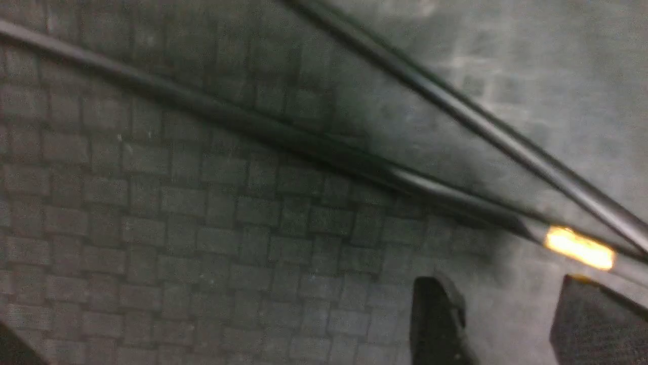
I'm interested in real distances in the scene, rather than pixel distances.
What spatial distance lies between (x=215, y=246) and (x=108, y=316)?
0.138ft

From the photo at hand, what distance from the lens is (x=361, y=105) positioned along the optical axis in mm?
126

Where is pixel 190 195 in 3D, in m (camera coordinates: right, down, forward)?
(-0.041, 0.001, 0.132)

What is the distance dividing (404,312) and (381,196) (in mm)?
38

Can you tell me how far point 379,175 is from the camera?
0.131 m

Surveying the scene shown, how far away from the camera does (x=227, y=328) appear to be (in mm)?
145

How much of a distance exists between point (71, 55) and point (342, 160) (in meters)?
0.077

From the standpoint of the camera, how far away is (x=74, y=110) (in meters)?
0.125

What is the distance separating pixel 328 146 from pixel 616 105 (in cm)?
8.0

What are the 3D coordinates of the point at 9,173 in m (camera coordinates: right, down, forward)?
(-0.091, -0.005, 0.130)

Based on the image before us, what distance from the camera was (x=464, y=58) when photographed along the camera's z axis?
123 millimetres

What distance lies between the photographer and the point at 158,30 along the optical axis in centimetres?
12.0

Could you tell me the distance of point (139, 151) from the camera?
128 mm

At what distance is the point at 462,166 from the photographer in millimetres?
131

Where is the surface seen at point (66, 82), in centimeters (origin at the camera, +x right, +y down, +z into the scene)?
(-7.1, -2.9, 12.3)

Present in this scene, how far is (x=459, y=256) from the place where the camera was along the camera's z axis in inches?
5.48

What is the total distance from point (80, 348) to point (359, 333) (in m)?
0.088

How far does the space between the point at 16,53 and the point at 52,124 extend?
2.0cm
